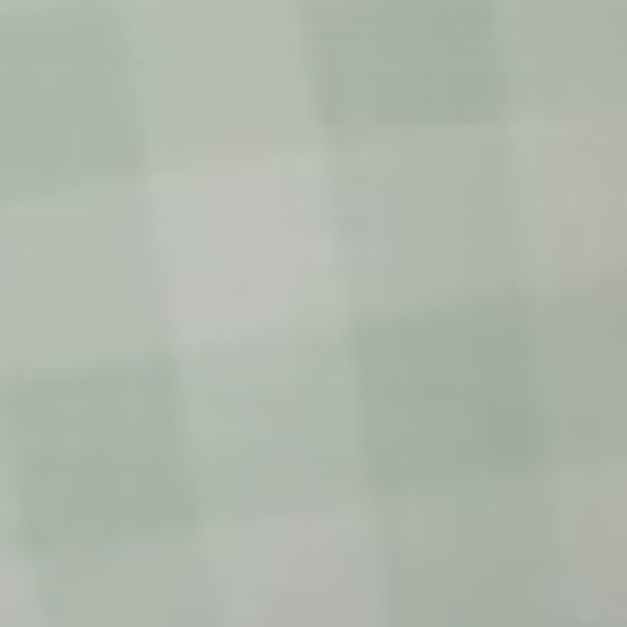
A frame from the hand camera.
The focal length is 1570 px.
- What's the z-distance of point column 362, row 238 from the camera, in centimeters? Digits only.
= 34.4
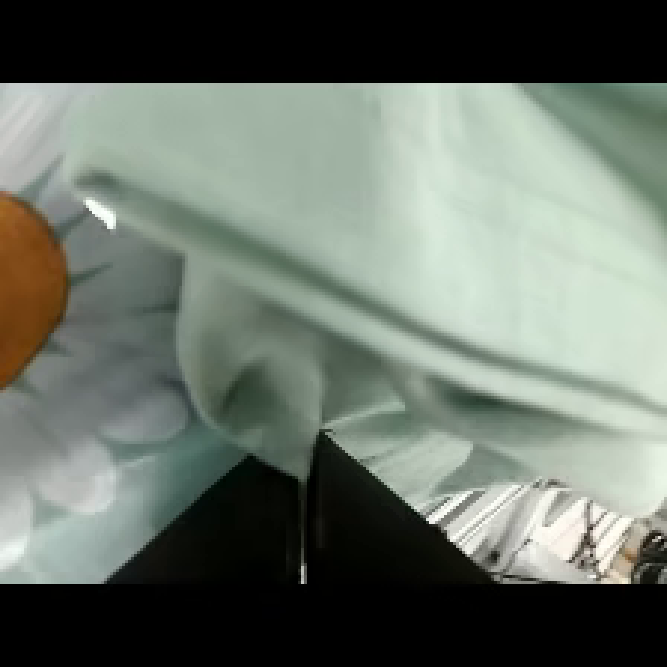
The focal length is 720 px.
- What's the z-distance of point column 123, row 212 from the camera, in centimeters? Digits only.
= 11.0
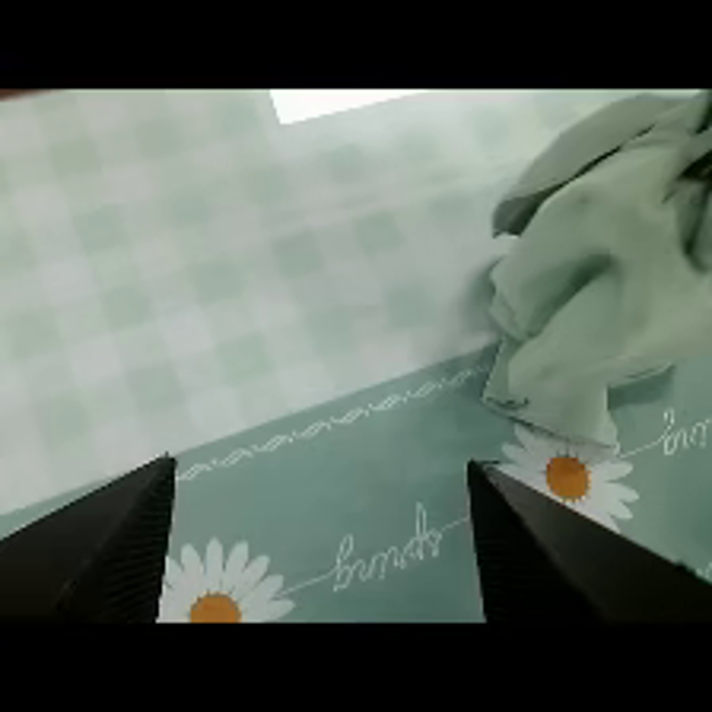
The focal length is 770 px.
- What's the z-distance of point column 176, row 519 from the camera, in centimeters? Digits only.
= 58.5
